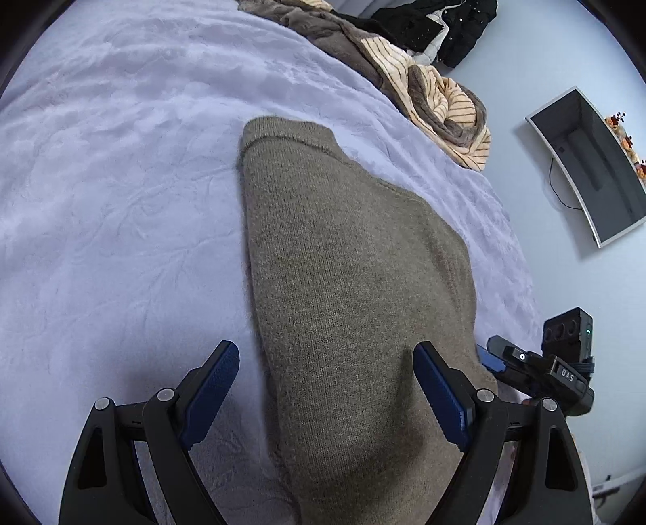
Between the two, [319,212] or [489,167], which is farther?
[489,167]

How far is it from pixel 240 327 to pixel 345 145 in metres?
0.185

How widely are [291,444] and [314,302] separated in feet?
0.220

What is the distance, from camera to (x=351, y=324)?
111 mm

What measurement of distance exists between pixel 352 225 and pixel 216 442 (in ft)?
0.448

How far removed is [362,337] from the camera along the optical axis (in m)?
0.111

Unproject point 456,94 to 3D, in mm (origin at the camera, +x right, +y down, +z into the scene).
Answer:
(313, -434, 418)

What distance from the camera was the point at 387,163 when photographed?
242 millimetres

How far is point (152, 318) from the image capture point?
0.103 metres

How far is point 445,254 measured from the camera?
19.5cm

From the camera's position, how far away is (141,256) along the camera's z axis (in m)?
0.108

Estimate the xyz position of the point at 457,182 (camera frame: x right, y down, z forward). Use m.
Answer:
(0.213, -0.150, 0.341)

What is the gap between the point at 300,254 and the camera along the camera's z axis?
11.7 cm

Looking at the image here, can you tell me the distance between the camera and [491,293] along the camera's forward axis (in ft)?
1.014

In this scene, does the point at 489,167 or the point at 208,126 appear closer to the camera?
the point at 208,126

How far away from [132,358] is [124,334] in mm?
13

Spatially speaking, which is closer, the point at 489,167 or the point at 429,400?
the point at 429,400
